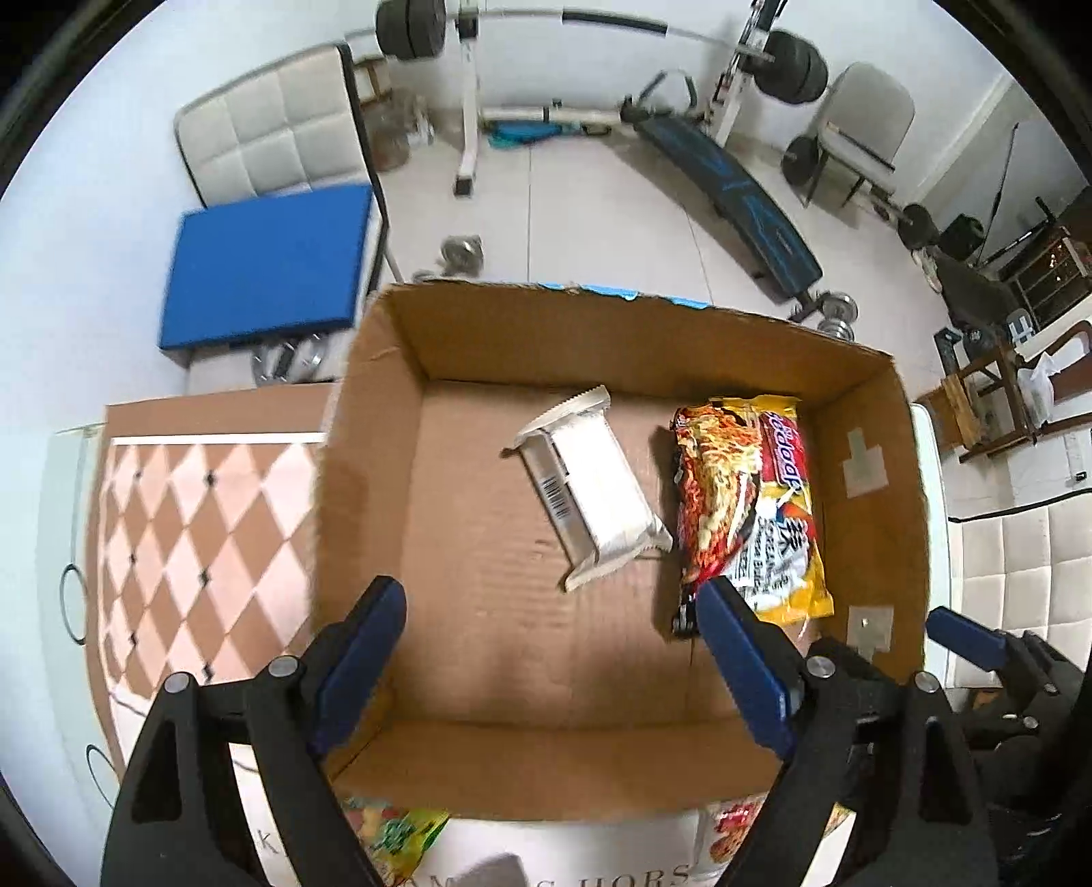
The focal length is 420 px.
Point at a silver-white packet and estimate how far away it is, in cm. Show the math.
Location: (601, 492)
Opposite edges: (549, 409), (618, 568)
Span in the image = sqrt((618 - 549)^2 + (568 - 409)^2) = 173 px
Physical span ≈ 11.2 cm
Depth = focal length * physical span / span in the image = 420 * 11.2 / 173 = 27.2 cm
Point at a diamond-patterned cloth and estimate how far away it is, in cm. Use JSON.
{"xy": [191, 533], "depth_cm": 25.9}
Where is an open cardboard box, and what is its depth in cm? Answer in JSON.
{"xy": [383, 409], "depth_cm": 22.3}
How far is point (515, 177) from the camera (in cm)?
131.1
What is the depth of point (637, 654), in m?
0.252
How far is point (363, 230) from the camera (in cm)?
60.0
